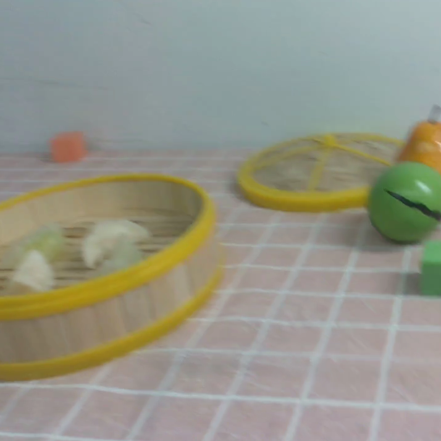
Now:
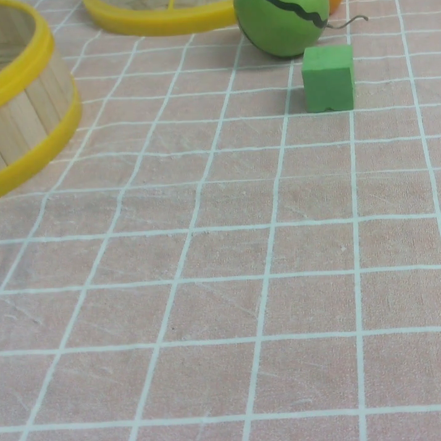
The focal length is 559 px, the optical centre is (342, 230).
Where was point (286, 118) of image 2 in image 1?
[399, 299]
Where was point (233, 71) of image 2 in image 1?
[355, 250]
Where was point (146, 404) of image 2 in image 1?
out of view
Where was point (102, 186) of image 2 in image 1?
[230, 348]
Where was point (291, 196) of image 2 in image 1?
[397, 377]
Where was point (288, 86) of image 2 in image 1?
[404, 269]
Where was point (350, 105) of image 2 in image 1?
out of view
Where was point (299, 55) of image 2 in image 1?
[416, 241]
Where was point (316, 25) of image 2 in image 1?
[436, 219]
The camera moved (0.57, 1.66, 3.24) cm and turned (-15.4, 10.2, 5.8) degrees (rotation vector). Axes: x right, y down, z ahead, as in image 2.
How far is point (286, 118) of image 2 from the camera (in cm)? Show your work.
In image 1: (399, 299)
Lens distortion: small
Corrected for the turn = (399, 299) rotated by (15.4, -10.2, -5.8) degrees = (298, 147)
Parallax in y = 147 - 118 = 29 px
Pixels from centre = 147 - 230 = -83 px
Depth = (focal length * move down - pixels from centre * move ahead) / parallax = (559 * 1.66 - (-83) * 3.24) / 29 = (927.94 - (-268.92)) / 29 = 1196.86 / 29 = 41.3 cm
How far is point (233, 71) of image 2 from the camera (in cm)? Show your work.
In image 1: (355, 250)
Lens distortion: small
Corrected for the turn = (355, 250) rotated by (15.4, -10.2, -5.8) degrees = (247, 100)
Parallax in y = 100 - 71 = 29 px
Pixels from centre = 100 - 230 = -130 px
Depth = (focal length * move down - pixels from centre * move ahead) / parallax = (559 * 1.66 - (-130) * 3.24) / 29 = (927.94 - (-421.2)) / 29 = 1349.14 / 29 = 46.5 cm
